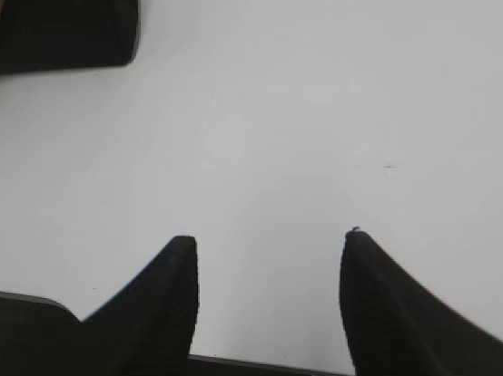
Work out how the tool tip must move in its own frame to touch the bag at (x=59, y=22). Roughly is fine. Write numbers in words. left: eighteen centimetres / up: three centimetres / forward: thirty-two centimetres
